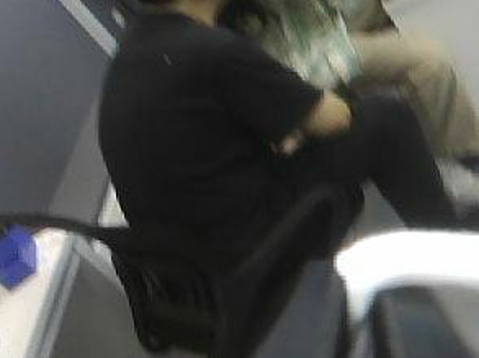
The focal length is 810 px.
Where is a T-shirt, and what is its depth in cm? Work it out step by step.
Position in the image: (198, 105)
Edges: (156, 225), (245, 39)
Size in pixels = √((245 − 156)² + (225 − 39)²) = 206 px
True size ≈ 44.6 cm
Depth = focal length × true size ÷ size in pixels = 810 × 44.6 ÷ 206 = 175.4 cm
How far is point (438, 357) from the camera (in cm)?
8.8
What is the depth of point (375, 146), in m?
1.85
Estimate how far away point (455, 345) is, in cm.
9.1
